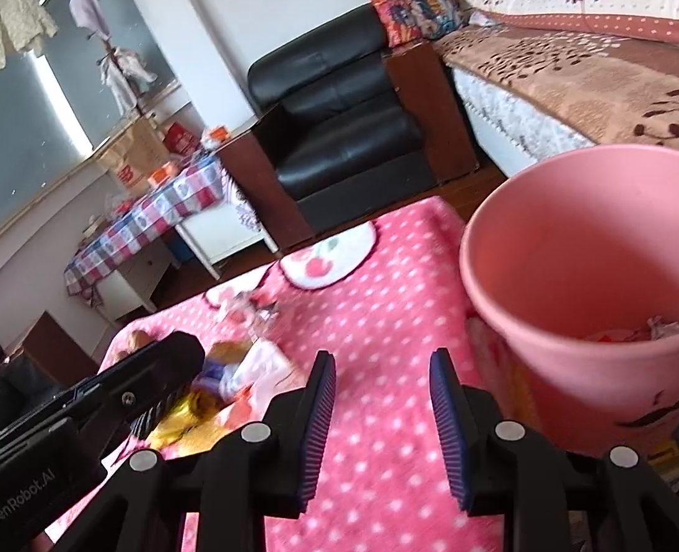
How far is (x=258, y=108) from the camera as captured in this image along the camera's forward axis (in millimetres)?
1906

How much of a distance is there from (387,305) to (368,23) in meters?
1.658

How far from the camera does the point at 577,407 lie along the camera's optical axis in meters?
0.211

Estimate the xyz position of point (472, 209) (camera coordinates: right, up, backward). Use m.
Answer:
(0.443, 0.225, -1.215)

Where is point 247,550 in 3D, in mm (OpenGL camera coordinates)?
(-16, -44, -49)

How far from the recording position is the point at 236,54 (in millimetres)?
1777

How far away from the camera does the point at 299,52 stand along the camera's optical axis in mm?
1619

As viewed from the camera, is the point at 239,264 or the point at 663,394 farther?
the point at 239,264

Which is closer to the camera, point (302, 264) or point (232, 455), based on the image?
point (232, 455)

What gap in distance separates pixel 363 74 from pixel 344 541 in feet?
5.696

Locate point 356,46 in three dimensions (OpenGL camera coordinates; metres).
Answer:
(0.052, 1.055, -1.532)

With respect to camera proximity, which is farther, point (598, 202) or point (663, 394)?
point (598, 202)

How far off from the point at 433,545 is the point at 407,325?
0.526ft

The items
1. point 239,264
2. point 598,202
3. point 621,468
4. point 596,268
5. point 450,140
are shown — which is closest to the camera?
point 621,468

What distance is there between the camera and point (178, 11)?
1539 millimetres

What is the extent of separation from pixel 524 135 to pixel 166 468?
842 millimetres

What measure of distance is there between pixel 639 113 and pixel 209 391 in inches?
21.04

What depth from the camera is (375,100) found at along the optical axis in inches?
59.44

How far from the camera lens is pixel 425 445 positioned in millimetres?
195

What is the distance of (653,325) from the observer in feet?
0.978

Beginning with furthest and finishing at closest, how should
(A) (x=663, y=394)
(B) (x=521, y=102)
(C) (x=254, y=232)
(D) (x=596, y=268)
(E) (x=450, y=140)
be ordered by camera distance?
(C) (x=254, y=232) > (E) (x=450, y=140) > (B) (x=521, y=102) > (D) (x=596, y=268) > (A) (x=663, y=394)

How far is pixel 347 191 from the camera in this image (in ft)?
4.709

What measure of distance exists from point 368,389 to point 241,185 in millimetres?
1352
